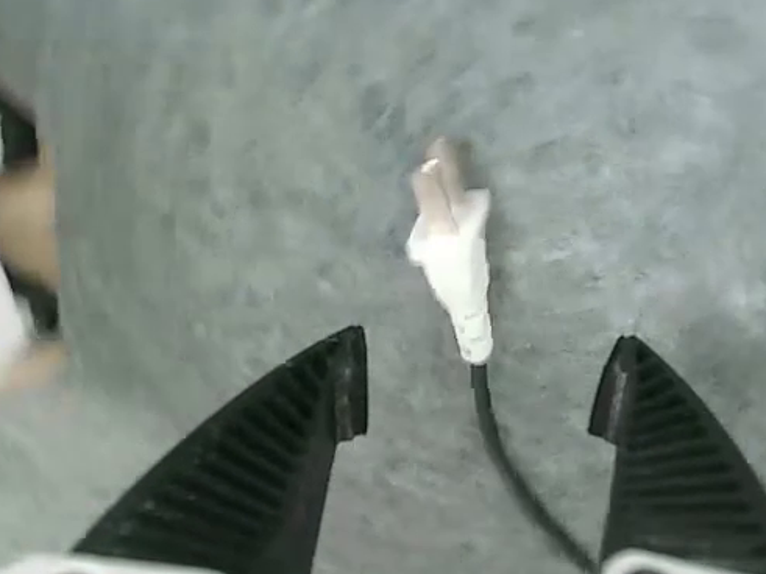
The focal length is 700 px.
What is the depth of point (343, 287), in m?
0.18
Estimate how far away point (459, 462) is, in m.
0.20
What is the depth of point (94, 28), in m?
0.16
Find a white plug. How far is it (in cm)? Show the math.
Position in the image: (446, 245)
Opposite edges: (407, 252), (485, 251)
Span in pixels = sqrt((485 - 407)^2 + (252 - 251)^2) = 78 px
Real span ≈ 1.8 cm
Distance from the camera = focal length * real span / span in pixels = 700 * 1.8 / 78 = 16.2 cm
